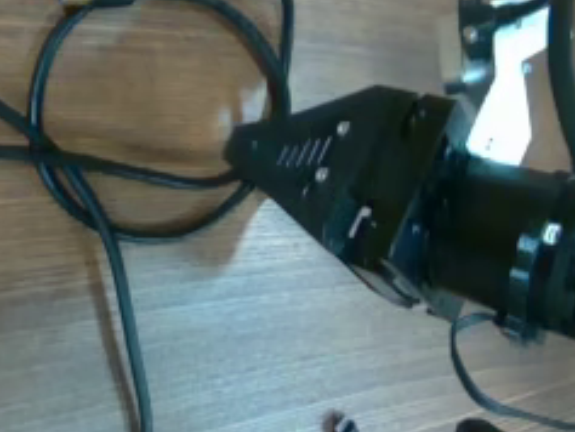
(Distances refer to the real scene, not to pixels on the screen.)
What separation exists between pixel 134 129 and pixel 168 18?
5.3 centimetres

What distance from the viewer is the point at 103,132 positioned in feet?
1.077

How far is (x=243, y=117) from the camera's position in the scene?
1.253ft

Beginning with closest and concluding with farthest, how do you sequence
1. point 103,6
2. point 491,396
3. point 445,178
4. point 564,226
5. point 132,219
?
point 564,226
point 445,178
point 103,6
point 132,219
point 491,396

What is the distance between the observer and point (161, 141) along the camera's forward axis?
34.9 centimetres

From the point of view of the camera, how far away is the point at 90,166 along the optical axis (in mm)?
321

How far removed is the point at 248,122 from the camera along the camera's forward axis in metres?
0.384

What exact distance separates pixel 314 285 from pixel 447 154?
157 millimetres

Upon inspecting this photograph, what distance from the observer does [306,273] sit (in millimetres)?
425

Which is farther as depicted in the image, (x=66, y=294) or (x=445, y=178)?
(x=66, y=294)

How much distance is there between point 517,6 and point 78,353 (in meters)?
0.234

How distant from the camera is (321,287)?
435mm

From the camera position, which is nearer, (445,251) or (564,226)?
(564,226)

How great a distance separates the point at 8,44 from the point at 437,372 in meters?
0.345

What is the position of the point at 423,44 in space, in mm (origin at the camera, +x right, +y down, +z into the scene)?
(78, -101, 470)

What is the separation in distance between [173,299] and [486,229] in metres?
0.149

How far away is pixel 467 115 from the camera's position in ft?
0.982

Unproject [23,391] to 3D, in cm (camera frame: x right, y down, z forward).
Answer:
(-10.9, 7.3, 31.8)

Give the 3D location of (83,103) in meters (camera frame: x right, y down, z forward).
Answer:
(-0.086, -0.047, 0.320)

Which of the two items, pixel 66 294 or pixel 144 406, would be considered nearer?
pixel 66 294

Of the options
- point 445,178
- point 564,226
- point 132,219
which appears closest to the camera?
point 564,226

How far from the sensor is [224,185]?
1.237 feet

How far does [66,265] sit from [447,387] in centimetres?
29.4
